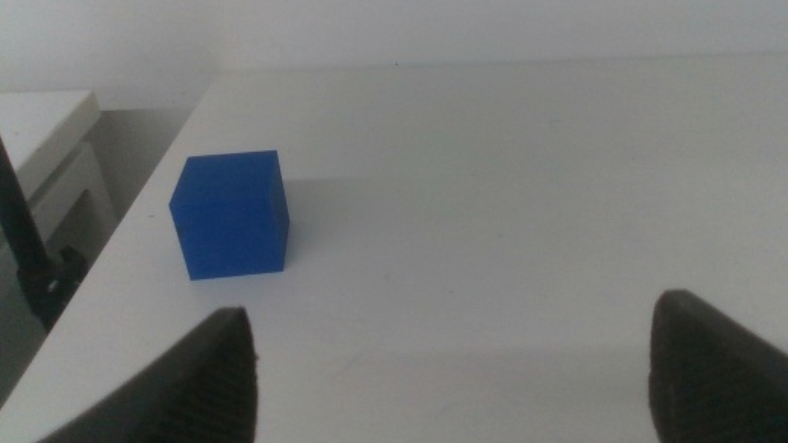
The lateral move that lines the hand up with the dark thin pole near 5,190 is 28.7 cm left.
Projected onto the approach axis, the distance from the fingertips to the dark thin pole near 5,190 comes to 32.3 cm.
